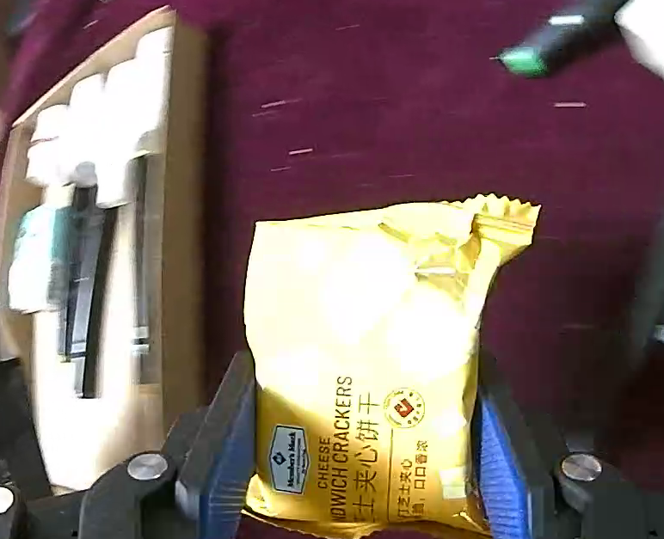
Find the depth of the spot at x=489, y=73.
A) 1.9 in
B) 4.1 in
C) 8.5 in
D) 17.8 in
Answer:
C)
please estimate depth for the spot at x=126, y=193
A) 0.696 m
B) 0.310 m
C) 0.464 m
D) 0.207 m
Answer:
B)
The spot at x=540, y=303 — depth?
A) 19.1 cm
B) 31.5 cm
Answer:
A)
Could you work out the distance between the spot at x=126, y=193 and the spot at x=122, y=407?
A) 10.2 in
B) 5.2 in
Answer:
B)
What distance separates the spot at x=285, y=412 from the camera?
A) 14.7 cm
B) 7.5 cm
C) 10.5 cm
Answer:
C)
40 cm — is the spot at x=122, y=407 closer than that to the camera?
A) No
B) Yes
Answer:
B)
